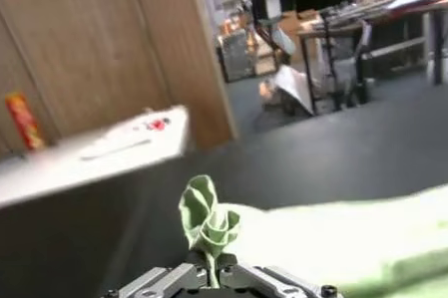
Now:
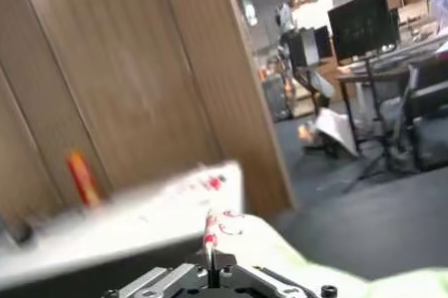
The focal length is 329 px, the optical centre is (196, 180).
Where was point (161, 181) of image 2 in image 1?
[106, 127]
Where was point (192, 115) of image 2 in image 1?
[143, 59]
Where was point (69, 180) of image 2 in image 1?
[14, 128]
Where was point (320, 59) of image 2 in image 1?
[282, 12]
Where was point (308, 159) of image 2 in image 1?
[266, 116]
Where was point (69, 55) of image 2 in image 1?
out of view
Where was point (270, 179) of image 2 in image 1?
[218, 125]
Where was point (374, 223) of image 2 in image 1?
[294, 151]
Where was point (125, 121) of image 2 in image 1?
[71, 63]
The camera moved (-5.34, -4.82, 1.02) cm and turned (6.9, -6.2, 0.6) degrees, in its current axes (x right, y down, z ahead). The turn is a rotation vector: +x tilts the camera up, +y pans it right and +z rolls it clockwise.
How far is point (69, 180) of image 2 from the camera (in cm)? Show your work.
Same point in image 1: (14, 128)
Lens distortion: small
Corrected for the turn = (14, 128) rotated by (-6.9, 6.2, -0.6) degrees = (59, 171)
Shift in x = 59 - 69 = -10 px
Pixels from centre = 59 - 196 = -137 px
Depth = (focal length · move right - pixels from centre · move ahead) / shift = (329 · (-5.34) - (-137) · 1.02) / (-10) = (-1756.86 - (-139.74)) / (-10) = -1617.12 / (-10) = 161.7 cm
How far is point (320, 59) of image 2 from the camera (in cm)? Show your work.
Same point in image 1: (282, 12)
Lens distortion: small
Corrected for the turn = (282, 12) rotated by (-6.9, 6.2, -0.6) degrees = (314, 54)
Shift in x = 314 - 320 = -6 px, too small to triangulate
Depth by eye ≈ 280.9 cm
